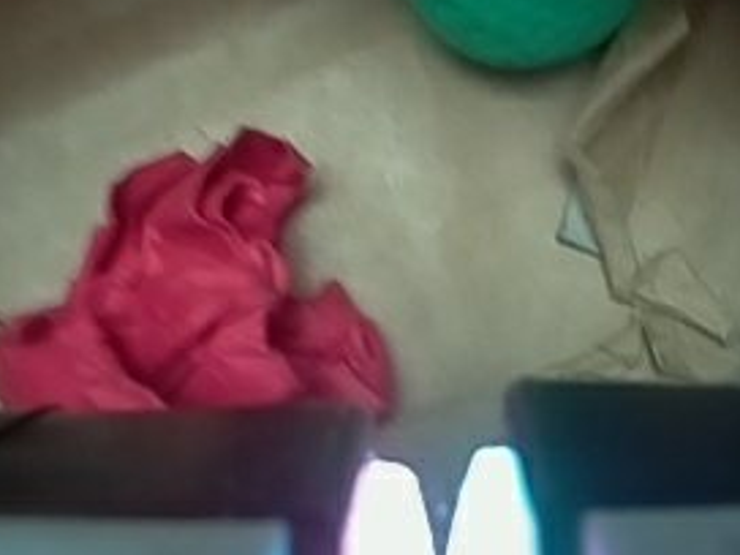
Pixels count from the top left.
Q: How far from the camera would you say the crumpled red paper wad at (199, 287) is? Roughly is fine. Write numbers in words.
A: Five inches
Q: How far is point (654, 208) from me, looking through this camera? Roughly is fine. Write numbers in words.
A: Seven inches
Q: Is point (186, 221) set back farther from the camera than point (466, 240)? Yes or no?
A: No
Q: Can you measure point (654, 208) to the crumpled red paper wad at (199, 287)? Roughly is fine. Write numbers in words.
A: Three inches
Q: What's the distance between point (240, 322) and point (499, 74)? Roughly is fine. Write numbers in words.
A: Three inches
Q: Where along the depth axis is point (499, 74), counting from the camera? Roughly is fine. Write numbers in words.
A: Seven inches
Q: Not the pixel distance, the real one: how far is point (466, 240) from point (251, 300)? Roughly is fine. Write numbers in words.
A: Two inches
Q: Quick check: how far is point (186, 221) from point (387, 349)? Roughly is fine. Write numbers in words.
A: Two inches
